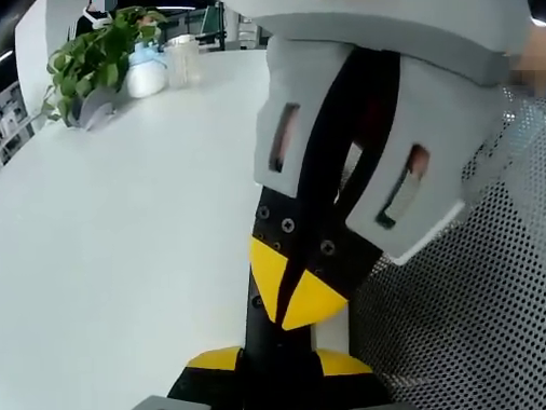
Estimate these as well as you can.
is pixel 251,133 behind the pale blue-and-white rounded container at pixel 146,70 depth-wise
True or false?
False.
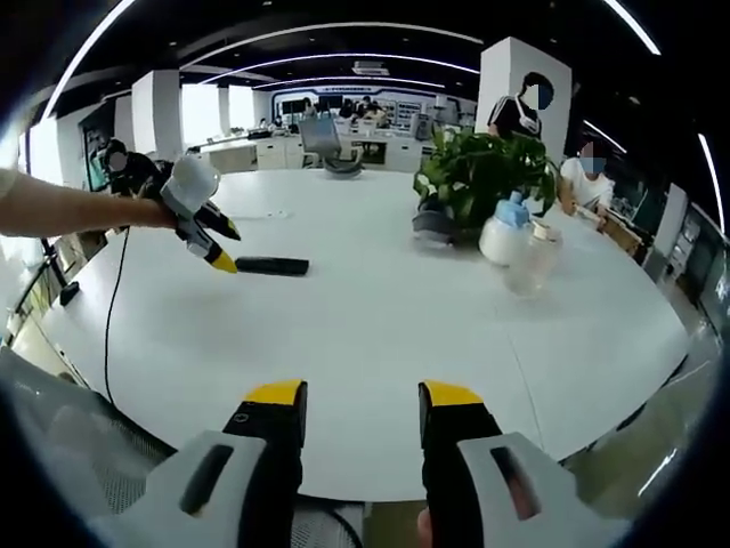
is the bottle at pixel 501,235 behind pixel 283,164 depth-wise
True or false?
False.
